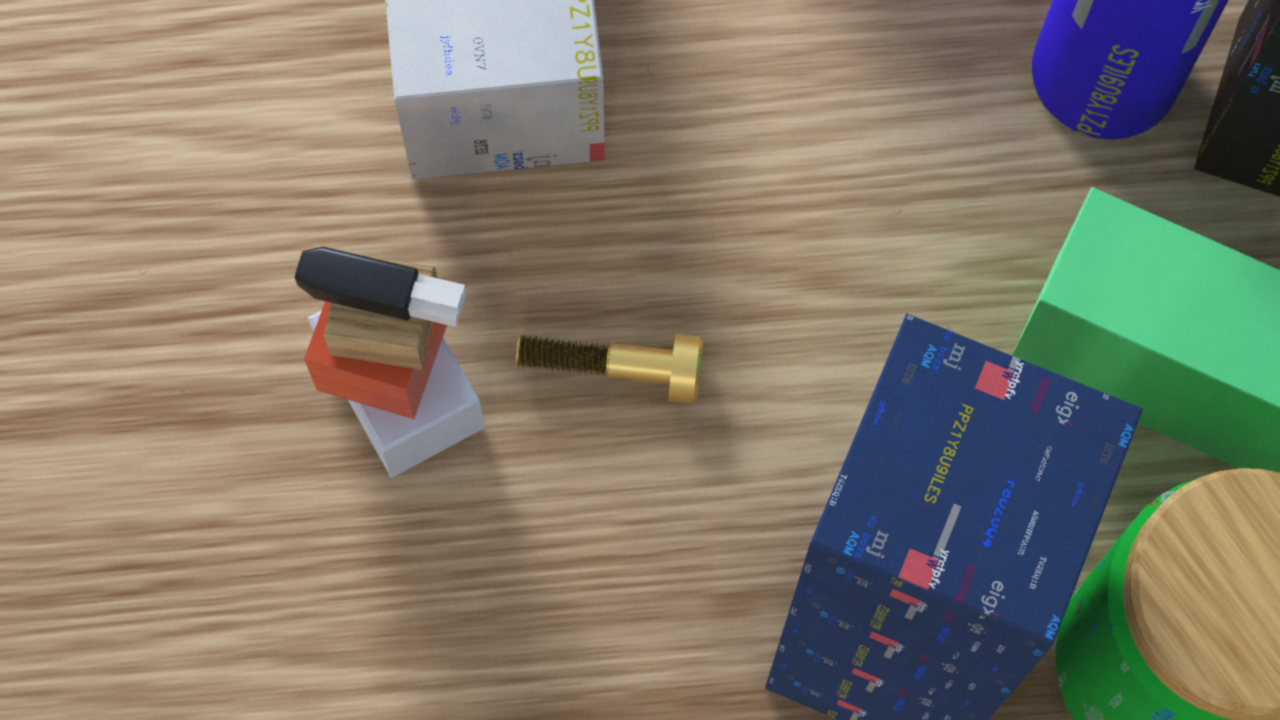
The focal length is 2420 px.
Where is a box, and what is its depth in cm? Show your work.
Location: (950, 534)
Edges: (829, 499), (1071, 596)
Size in the image = sqrt((1071 - 829)^2 + (596 - 499)^2) = 261 px
Actual size: about 6.4 cm
Depth = focal length * actual size / size in the image = 2420 * 6.4 / 261 = 59.3 cm
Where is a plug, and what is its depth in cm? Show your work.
Location: (378, 286)
Edges: (297, 267), (462, 306)
Size in the image = sqrt((462 - 297)^2 + (306 - 267)^2) = 170 px
Actual size: about 5.2 cm
Depth = focal length * actual size / size in the image = 2420 * 5.2 / 170 = 74.0 cm
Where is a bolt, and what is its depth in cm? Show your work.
Location: (621, 361)
Edges: (516, 349), (699, 370)
Size in the image = sqrt((699 - 516)^2 + (370 - 349)^2) = 184 px
Actual size: about 6.3 cm
Depth = focal length * actual size / size in the image = 2420 * 6.3 / 184 = 82.9 cm
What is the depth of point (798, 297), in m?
0.841
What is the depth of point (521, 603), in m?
0.808
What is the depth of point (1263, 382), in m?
0.763
